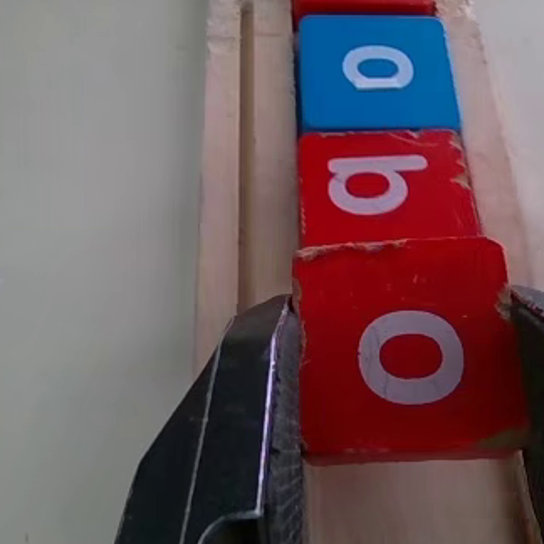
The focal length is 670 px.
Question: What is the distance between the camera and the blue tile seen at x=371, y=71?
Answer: Looking through the camera, the blue tile seen at x=371, y=71 is about 0.133 metres away.

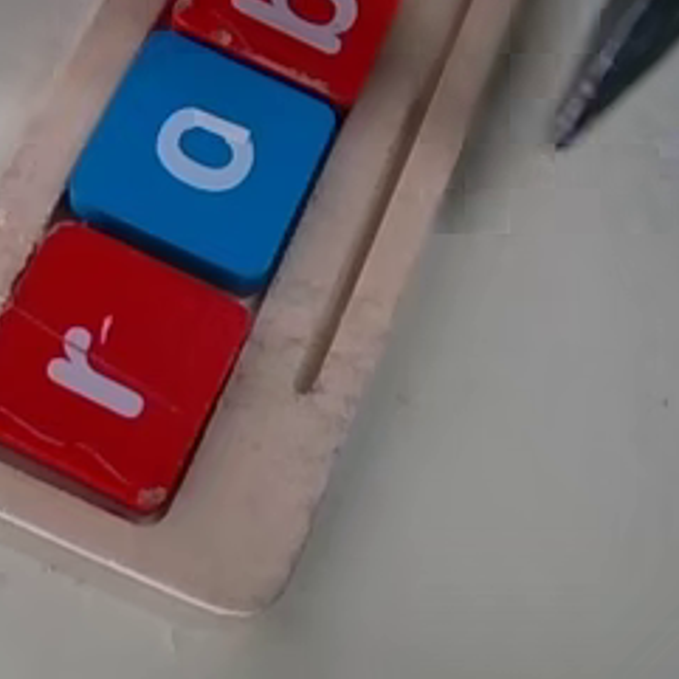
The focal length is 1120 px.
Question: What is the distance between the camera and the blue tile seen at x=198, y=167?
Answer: Looking through the camera, the blue tile seen at x=198, y=167 is about 0.161 metres away.

